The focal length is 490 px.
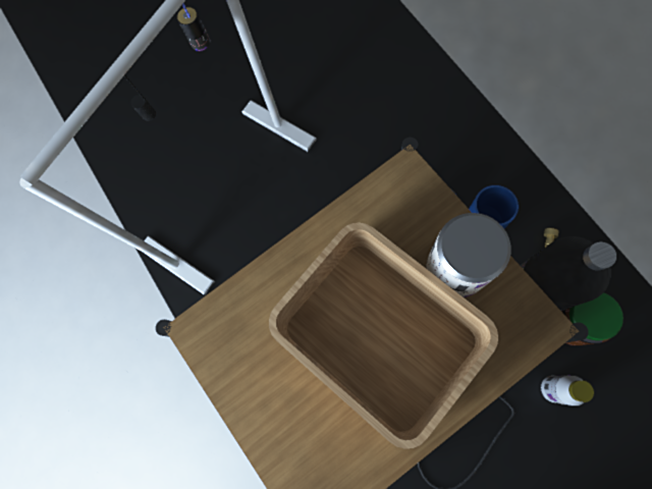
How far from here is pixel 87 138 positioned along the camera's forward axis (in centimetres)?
101.6

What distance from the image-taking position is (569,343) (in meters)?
0.820

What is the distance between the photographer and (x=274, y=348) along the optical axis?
60.1 centimetres

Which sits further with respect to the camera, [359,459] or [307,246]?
[307,246]

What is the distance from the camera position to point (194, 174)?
97.4 centimetres

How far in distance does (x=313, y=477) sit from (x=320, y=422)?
0.060 meters

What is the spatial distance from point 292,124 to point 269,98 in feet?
0.359

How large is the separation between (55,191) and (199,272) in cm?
37.6

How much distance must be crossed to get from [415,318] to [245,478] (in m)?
1.111

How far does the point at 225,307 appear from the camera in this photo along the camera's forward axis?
619 mm

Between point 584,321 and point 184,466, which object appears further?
point 184,466

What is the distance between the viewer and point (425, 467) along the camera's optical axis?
2.637 feet

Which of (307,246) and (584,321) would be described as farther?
(584,321)

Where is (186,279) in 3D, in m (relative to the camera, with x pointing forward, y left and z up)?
(0.908, 0.256, -0.065)

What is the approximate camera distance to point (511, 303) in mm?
590

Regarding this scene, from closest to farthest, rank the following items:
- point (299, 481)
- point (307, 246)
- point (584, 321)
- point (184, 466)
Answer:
point (299, 481), point (307, 246), point (584, 321), point (184, 466)

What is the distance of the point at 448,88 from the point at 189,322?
2.233 ft

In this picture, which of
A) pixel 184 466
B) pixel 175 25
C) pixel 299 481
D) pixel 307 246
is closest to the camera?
pixel 299 481

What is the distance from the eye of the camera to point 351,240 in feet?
1.928

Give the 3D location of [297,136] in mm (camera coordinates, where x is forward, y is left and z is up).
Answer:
(962, 55, 212)

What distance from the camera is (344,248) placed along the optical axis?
0.589m

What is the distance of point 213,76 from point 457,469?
2.868 ft

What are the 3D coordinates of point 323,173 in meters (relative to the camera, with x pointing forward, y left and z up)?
(0.950, 0.005, 0.137)
